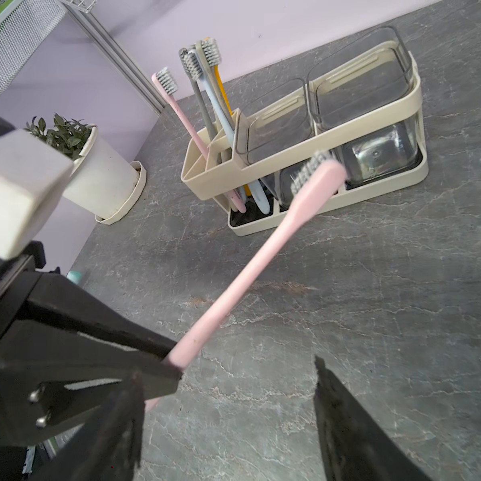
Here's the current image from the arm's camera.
Going 10 cm along the direction the fingers point: short of the pink toothbrush at (162, 79) still?
=> Yes
On the wrist camera, does the arm need to shift up or down to be pointed dead at the pink toothbrush at (162, 79)?
=> Up
What direction, left or right, puts the gripper in line with the pink toothbrush at (162, 79)?
=> Left
